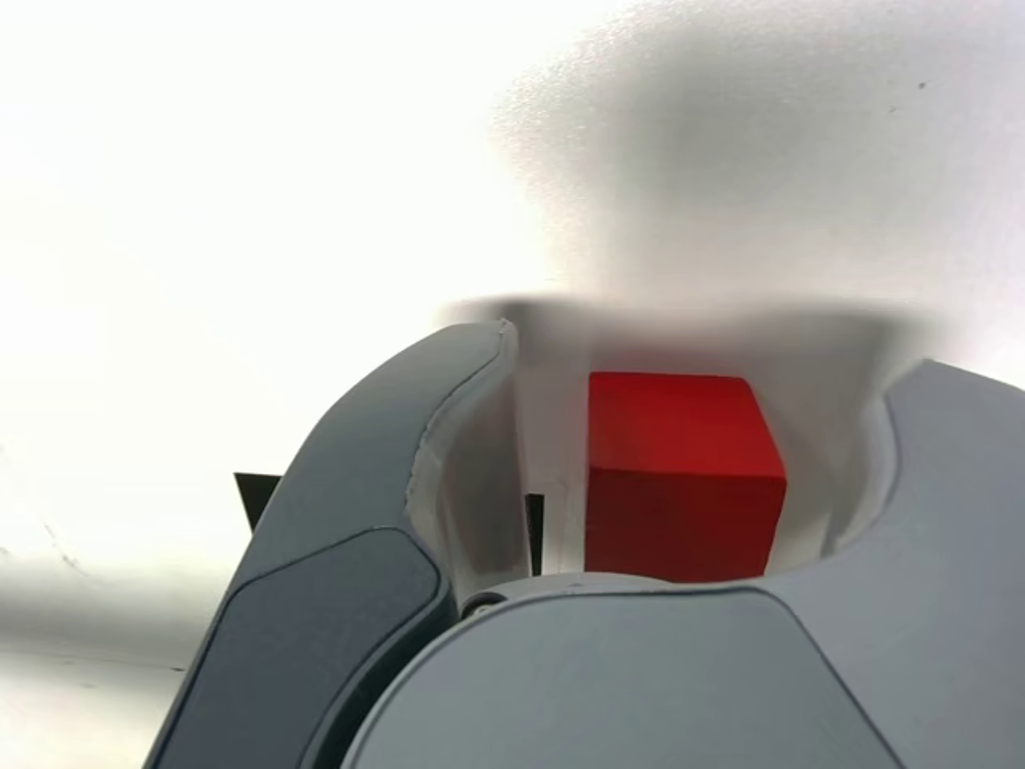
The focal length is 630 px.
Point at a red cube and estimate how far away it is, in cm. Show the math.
Position in the image: (684, 465)
Edge pixels: (588, 475), (785, 481)
Size in the image = √((785 - 588)² + (481 - 475)²) = 197 px
Actual size ≈ 3.9 cm
Depth = focal length · actual size / size in the image = 630 · 3.9 / 197 = 12.5 cm
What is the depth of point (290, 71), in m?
0.13
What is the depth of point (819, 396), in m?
0.16
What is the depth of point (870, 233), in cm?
13.6
